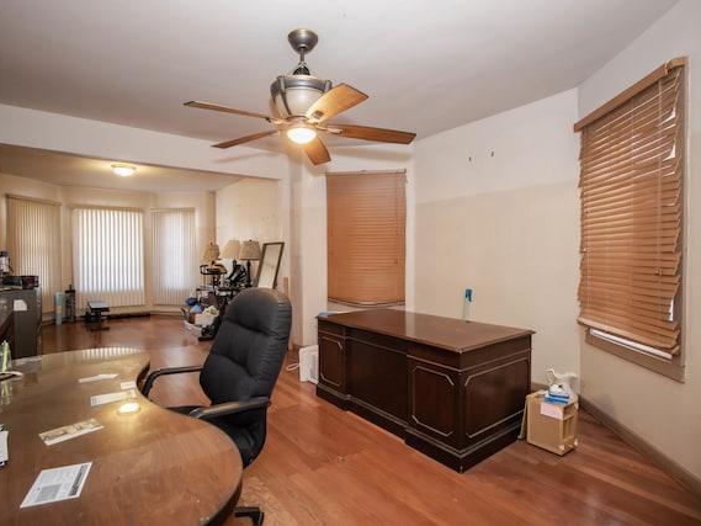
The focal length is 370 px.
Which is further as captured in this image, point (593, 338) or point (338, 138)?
point (338, 138)

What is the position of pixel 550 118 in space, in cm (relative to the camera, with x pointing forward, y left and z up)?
(342, -180, 131)

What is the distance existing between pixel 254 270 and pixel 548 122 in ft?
15.3

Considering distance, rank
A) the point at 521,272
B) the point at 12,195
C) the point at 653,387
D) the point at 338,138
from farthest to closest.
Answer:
the point at 12,195
the point at 338,138
the point at 521,272
the point at 653,387

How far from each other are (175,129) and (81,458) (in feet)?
12.9

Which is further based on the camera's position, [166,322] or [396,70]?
[166,322]

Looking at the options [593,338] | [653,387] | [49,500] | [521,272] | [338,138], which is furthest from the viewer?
[338,138]

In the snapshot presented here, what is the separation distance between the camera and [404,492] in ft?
6.88

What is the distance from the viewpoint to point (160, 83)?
301 centimetres

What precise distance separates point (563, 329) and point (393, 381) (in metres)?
1.70

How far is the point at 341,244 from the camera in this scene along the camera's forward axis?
4.86 meters

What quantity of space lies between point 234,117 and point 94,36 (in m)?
1.45

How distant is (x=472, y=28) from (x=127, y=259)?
7.94 meters

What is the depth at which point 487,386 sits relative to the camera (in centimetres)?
245

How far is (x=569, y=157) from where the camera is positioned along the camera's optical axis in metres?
3.29

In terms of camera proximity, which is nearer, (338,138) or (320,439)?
(320,439)

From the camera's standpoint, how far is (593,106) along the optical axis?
3.03 m

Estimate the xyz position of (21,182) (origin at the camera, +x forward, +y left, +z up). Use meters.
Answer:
(6.30, 5.78, 1.41)

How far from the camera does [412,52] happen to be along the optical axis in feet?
8.63

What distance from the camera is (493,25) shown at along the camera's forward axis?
2.34 meters

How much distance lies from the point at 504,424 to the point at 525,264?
1.63 metres

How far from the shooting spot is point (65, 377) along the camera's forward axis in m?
1.63

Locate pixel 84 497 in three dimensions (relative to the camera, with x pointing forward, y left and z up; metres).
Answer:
(0.83, 0.61, -0.54)
